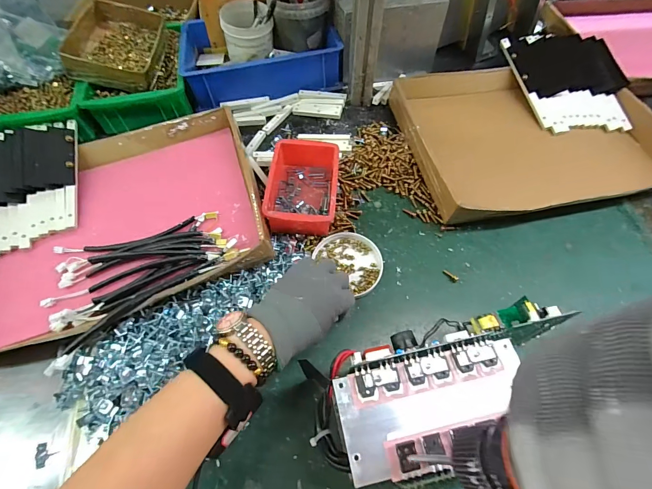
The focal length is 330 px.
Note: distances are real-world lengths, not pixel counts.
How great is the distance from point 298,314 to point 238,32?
1.761ft

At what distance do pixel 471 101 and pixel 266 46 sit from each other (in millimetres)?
409

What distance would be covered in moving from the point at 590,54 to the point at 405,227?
0.511 m

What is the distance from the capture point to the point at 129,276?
1.465ft

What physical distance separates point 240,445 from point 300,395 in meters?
0.084

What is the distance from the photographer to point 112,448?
0.823ft

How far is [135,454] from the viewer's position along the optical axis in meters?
0.243

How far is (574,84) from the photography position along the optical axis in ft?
2.015

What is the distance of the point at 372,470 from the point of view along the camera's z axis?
263 mm

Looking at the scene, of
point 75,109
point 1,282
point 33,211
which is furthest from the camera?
point 75,109

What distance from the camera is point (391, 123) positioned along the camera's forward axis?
0.618 meters

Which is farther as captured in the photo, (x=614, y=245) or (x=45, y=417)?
(x=614, y=245)

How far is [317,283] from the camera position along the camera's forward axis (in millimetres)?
370

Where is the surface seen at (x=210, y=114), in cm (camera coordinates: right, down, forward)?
(-20.0, -22.6, 57.4)

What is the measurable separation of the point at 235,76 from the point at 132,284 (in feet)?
1.328

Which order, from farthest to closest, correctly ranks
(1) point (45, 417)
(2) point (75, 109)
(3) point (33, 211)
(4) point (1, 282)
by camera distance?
1. (2) point (75, 109)
2. (3) point (33, 211)
3. (4) point (1, 282)
4. (1) point (45, 417)

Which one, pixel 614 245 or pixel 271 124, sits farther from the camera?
pixel 271 124

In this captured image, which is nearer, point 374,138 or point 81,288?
point 81,288

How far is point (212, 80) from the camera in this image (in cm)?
59.2

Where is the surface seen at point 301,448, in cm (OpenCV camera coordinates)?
(-2.7, 22.6, 36.6)

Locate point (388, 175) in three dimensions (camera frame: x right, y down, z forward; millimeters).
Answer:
(102, -113, 543)

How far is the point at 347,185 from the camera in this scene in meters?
0.537

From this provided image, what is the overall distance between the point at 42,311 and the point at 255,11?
2.041 feet
